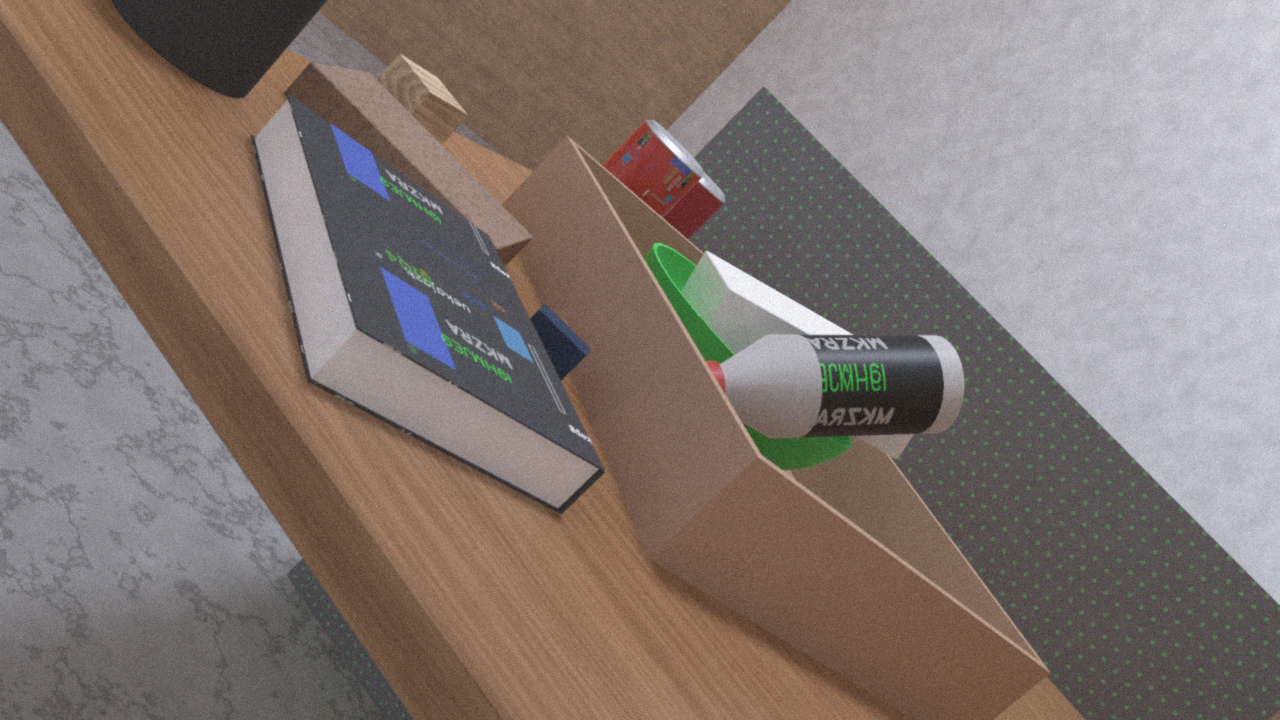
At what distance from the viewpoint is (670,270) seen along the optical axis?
0.887 meters

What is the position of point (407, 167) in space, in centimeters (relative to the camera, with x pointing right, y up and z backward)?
(-13.7, 11.3, -69.4)

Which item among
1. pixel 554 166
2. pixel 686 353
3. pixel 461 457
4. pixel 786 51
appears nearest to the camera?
pixel 461 457

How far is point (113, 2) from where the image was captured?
0.592 meters

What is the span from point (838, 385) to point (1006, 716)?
38.8 centimetres

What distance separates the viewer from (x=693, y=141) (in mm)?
4683

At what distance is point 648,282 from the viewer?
706mm

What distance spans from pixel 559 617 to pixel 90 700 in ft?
2.830

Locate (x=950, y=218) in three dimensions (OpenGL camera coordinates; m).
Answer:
(0.962, 0.438, -3.654)

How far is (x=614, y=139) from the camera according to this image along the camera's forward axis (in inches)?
187.96

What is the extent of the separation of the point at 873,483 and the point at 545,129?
3.908 meters

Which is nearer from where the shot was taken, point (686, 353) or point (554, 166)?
point (686, 353)

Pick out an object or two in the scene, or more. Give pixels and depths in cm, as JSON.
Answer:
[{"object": "box", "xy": [405, 147], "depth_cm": 70.7}]

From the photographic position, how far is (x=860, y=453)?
3.033 ft

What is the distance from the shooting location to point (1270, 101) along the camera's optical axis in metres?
3.125

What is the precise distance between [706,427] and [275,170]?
24.5cm

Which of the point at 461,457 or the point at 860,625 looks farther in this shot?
the point at 860,625

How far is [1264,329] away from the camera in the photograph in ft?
9.388
